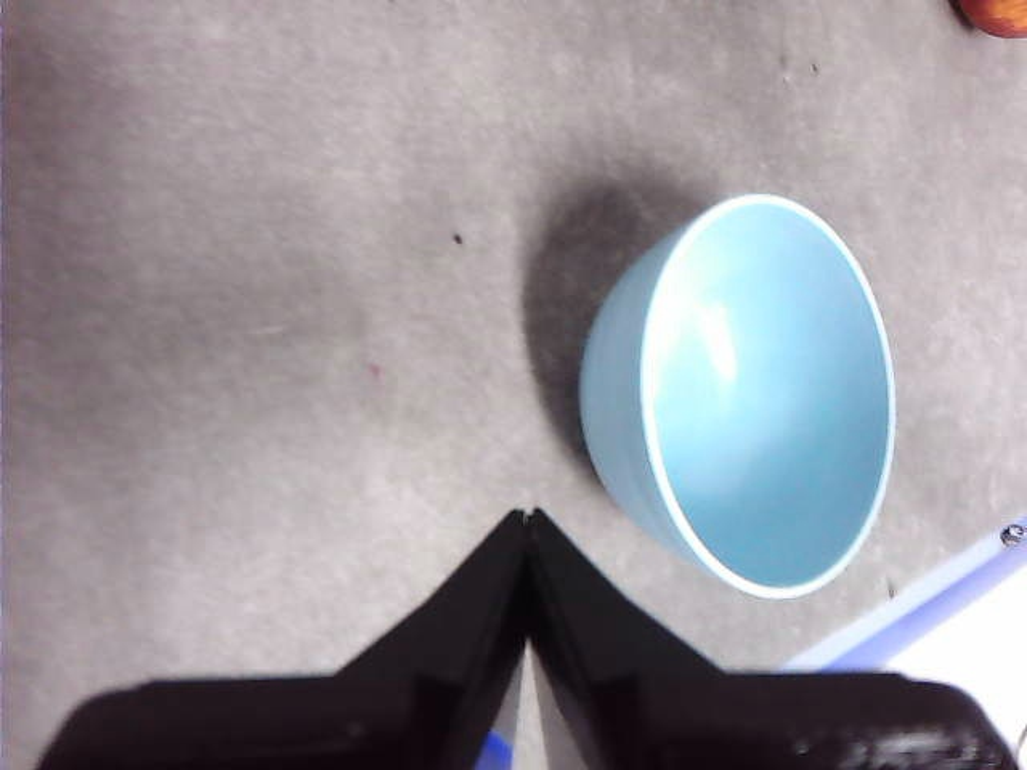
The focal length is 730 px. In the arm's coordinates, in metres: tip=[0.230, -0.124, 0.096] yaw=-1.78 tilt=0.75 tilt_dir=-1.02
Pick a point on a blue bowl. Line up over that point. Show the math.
Blue bowl: pixel (740, 385)
Spot straight below the gripper: (343, 534)
Error right in the picture ≈ 0.155 m
Error up in the picture ≈ 0.049 m
Picture right, in the arm's axes = (cos(yaw), sin(yaw)) = (cos(-1.78), sin(-1.78)) = (-0.208, -0.978)
Picture up, in the arm's axes = (-sin(yaw), cos(yaw)) = (0.978, -0.208)
Move = error right · picture right + error up · picture up = 0.155 · (-0.208, -0.978) + 0.049 · (0.978, -0.208) = (0.016, -0.162) m
Goal = tip + move = (0.230, -0.124) + (0.016, -0.162) = (0.246, -0.286) m
Length of the move = √(0.016² + (-0.162)²) = 0.163 m
Already lined up (within 0.02 m)? 0.163 ≥ 0.02, so no
